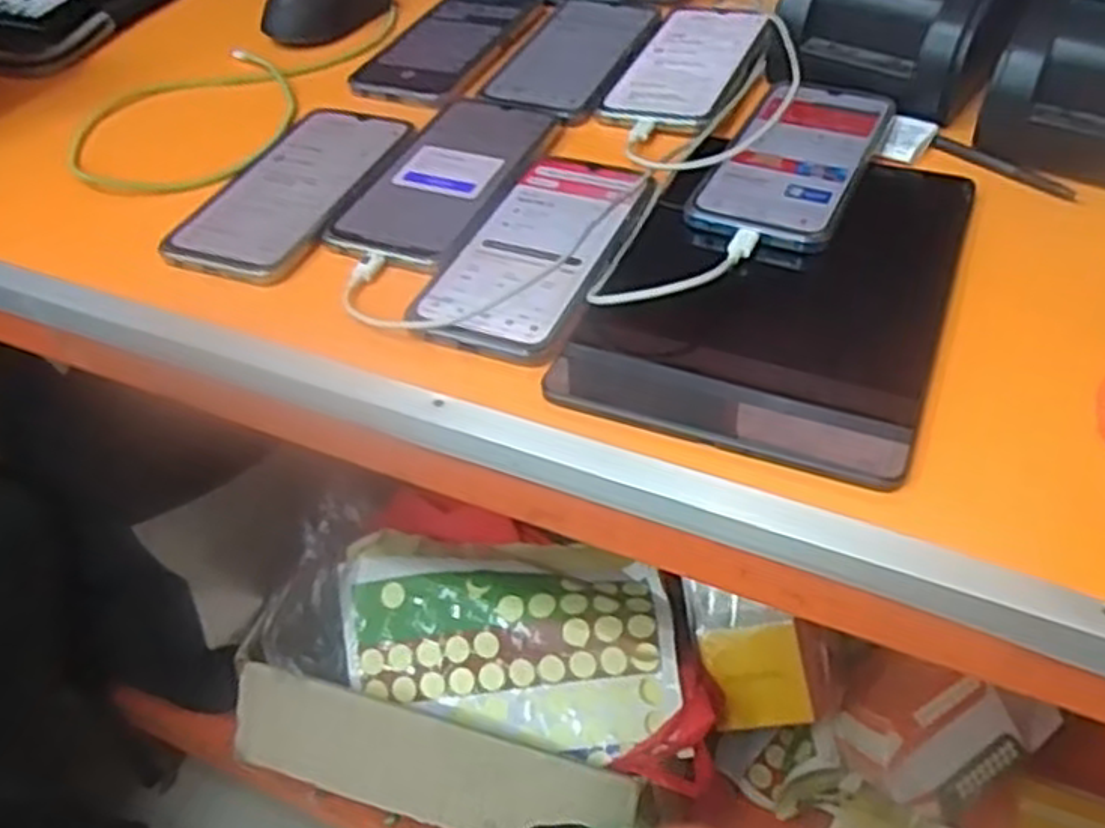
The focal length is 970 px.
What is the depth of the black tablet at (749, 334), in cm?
50.5
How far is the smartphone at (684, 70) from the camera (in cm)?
67.3
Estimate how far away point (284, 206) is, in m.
0.584
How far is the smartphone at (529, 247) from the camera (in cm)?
52.9
